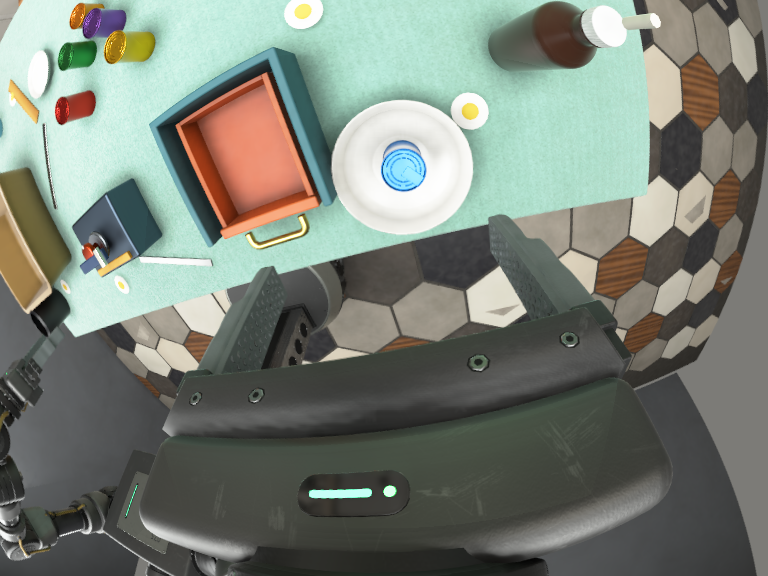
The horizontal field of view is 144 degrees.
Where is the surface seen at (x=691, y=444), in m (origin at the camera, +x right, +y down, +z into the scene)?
(2.662, 1.355, 1.420)

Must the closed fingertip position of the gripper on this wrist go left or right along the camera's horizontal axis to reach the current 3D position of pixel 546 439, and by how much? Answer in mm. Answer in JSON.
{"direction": "right", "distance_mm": 28}

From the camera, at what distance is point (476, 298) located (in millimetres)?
1501

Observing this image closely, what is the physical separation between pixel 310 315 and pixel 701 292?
8.880ft

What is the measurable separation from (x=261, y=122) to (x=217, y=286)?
336mm

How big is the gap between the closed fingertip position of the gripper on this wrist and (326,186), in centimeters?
22.9

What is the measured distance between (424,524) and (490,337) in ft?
0.13

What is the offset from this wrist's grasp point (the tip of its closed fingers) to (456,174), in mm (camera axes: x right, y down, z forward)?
(100, -138, 236)

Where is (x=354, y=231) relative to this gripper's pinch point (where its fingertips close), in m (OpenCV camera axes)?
(-0.044, -0.072, 0.318)

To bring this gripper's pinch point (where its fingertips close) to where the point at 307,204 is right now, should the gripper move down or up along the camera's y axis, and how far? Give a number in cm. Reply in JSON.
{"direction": "up", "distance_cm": 9.1}

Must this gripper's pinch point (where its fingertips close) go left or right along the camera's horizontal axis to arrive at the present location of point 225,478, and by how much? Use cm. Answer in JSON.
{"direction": "left", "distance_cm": 3.0}

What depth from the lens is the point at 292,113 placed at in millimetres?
290

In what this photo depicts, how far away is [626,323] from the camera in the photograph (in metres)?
1.59

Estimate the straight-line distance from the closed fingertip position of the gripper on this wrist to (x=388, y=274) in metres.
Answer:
1.28

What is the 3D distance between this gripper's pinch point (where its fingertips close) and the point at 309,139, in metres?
0.24

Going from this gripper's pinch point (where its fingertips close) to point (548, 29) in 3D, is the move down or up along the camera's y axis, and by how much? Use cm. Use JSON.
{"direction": "up", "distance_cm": 20.1}

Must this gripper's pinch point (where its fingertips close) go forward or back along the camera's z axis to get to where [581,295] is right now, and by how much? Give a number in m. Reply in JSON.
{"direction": "back", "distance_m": 0.071}

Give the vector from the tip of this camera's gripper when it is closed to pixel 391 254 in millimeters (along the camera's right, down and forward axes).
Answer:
(35, -135, 1218)

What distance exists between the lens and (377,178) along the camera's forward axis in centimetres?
41.2

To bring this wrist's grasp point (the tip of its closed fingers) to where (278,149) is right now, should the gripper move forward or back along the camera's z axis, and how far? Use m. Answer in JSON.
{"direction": "forward", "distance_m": 0.222}
